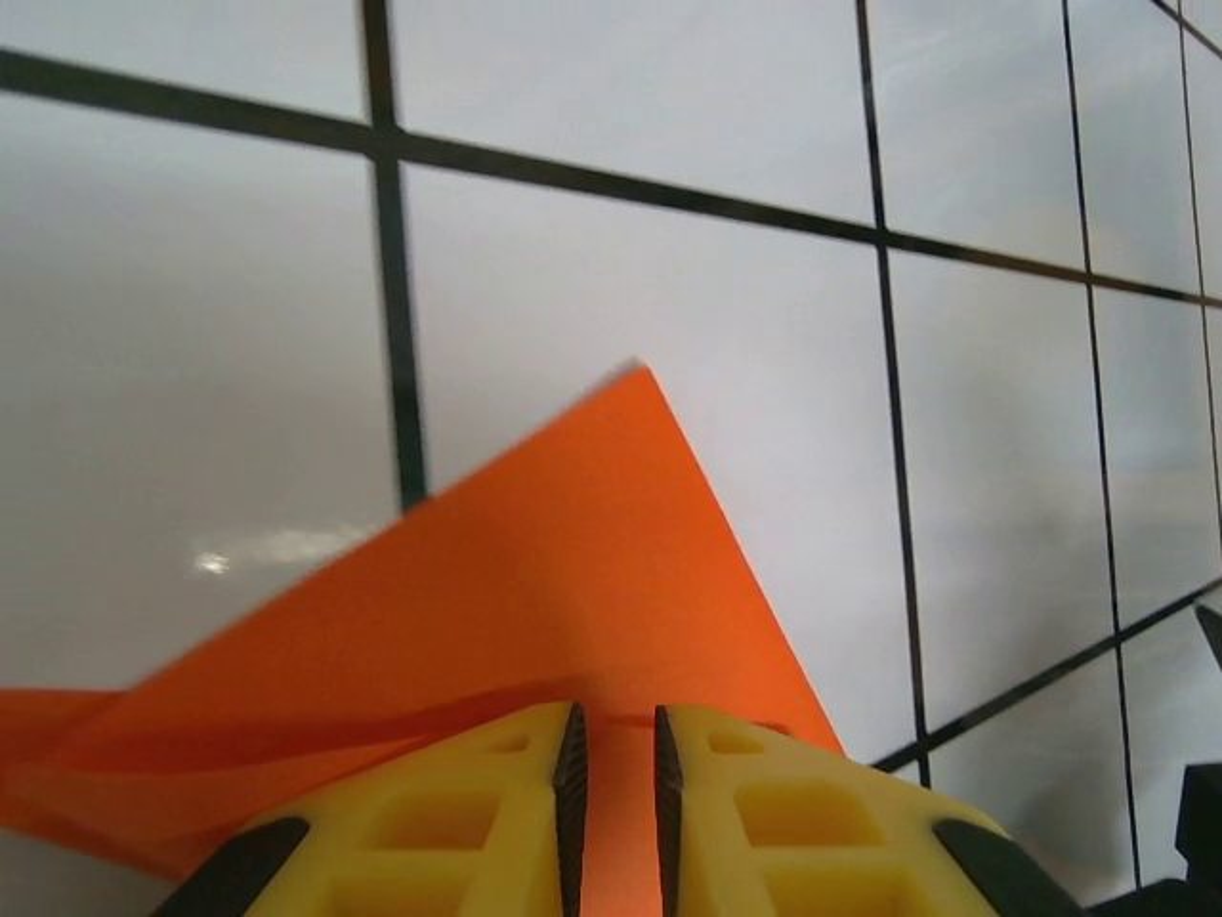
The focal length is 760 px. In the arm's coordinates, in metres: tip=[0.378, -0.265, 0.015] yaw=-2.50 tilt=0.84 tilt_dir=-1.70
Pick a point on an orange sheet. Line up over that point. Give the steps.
Orange sheet: pixel (579, 572)
Going straight down, the gripper lands at: (584, 726)
Offset right in the picture ≈ -0.001 m
Offset up in the picture ≈ 0.021 m
Picture right, in the arm's axes = (cos(yaw), sin(yaw)) = (cos(-2.50), sin(-2.50)) = (-0.801, -0.598)
Picture up, in the arm's axes = (-sin(yaw), cos(yaw)) = (0.598, -0.801)
Move = offset right * picture right + offset up * picture up = -0.001 * (-0.801, -0.598) + 0.021 * (0.598, -0.801) = (0.013, -0.016) m
Goal = tip + move = (0.378, -0.265) + (0.013, -0.016) = (0.391, -0.281) m
Length of the move = sqrt(0.013^2 + (-0.016)^2) = 0.021 m
Already lined up (within 0.02 m)? 0.021 >= 0.02, so no
